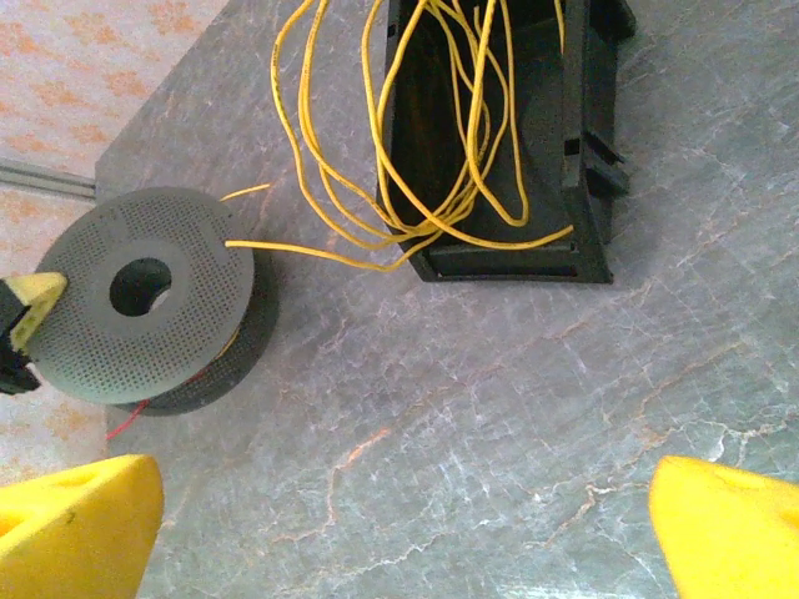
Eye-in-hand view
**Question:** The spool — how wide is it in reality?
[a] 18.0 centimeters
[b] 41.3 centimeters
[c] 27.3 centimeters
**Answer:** a

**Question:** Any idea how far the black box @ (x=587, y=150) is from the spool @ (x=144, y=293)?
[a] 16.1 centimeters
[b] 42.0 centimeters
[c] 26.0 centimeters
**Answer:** b

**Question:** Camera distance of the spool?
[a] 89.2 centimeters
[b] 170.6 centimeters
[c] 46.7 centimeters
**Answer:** c

